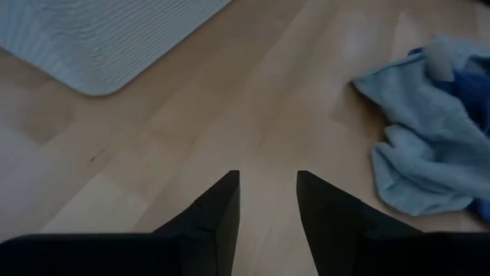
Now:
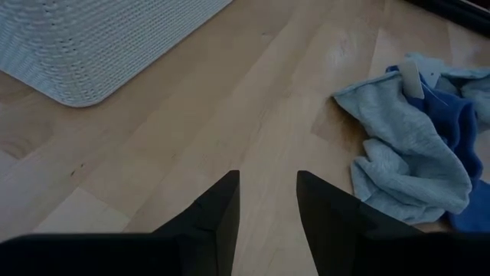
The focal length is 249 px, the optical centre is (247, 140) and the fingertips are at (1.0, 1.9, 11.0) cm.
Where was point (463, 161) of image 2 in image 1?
out of view
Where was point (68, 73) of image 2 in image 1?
[86, 60]
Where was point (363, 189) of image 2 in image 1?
[385, 177]
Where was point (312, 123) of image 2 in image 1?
[331, 109]
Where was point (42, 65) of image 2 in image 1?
[61, 52]
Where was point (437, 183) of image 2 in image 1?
[467, 169]
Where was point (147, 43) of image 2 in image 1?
[164, 29]
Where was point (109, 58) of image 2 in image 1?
[126, 45]
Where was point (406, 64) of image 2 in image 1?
[431, 46]
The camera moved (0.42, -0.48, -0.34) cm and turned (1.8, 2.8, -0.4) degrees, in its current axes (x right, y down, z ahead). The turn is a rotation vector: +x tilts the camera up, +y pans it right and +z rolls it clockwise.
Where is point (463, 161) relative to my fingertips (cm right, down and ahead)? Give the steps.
In image 1: out of view, so can't triangulate
Estimated depth ≈ 19.1 cm
Right of the camera ≈ 16.9 cm
Down from the camera ≈ 1.6 cm
Offset = (right, down, depth) − fingertips = (16.9, 1.6, 19.1) − (1.0, 1.9, 11.0) = (15.9, -0.3, 8.1) cm
Between the fingers? no
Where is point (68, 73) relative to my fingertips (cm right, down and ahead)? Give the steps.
In image 1: (86, 60)
Lens distortion: small
Without the rotation = (86, 60) rotated by (-1.8, -2.8, 0.4) degrees = (70, 65)
Disparity in y = 65 − 73 = -8 px, too small to triangulate
Estimated depth ≈ 16.8 cm
Right of the camera = (x − centre x) × depth ÷ focal length = (68 − 247) × 16.8 ÷ 249 = -12.1 cm
Down from the camera = (y − centre y) × depth ÷ focal length = (73 − 140) × 16.8 ÷ 249 = -4.5 cm
Offset = (right, down, depth) − fingertips = (-12.1, -4.5, 16.8) − (1.0, 1.9, 11.0) = (-13.1, -6.4, 5.8) cm
Between the fingers? no
